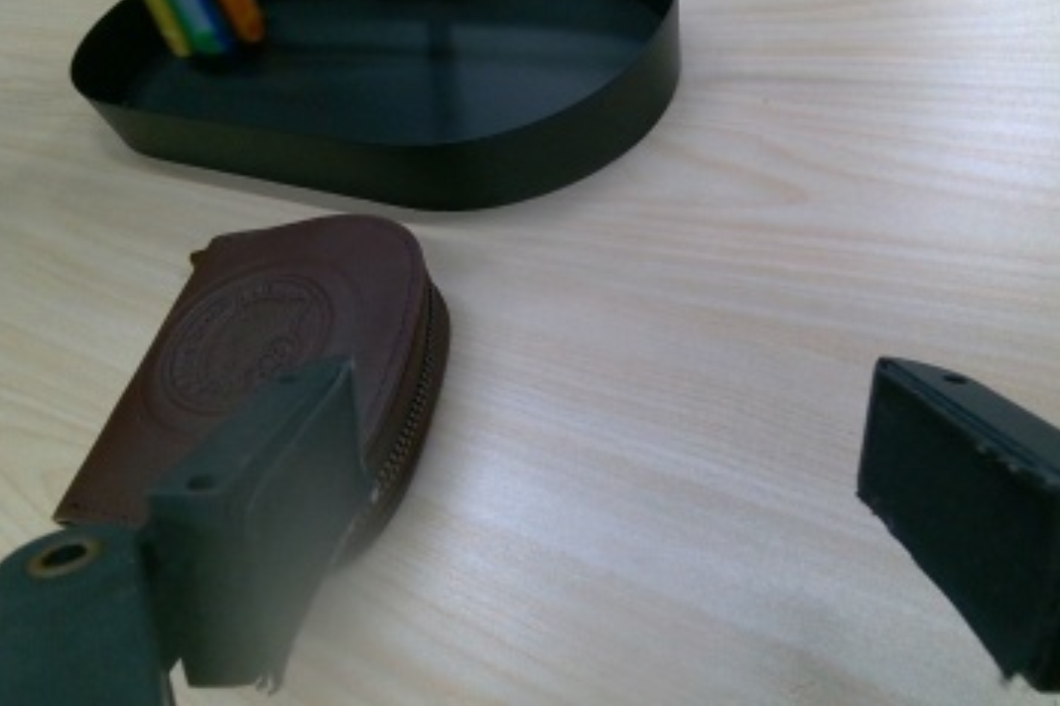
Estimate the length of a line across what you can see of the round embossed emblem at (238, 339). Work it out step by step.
Real span ≈ 4.8 cm
Endpoints: (164, 385), (321, 289)
Apparent span = √((321 - 164)² + (385 - 289)²) = 184 px
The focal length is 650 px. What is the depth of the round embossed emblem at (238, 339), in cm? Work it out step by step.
Depth = focal length · real span / apparent span = 650 · 4.8 / 184 = 17.0 cm
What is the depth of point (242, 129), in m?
0.241
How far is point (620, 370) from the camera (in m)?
0.179
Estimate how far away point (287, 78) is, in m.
0.309
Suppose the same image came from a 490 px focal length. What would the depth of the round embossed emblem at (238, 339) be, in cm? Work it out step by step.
Depth = focal length · real span / apparent span = 490 · 4.8 / 184 = 12.8 cm
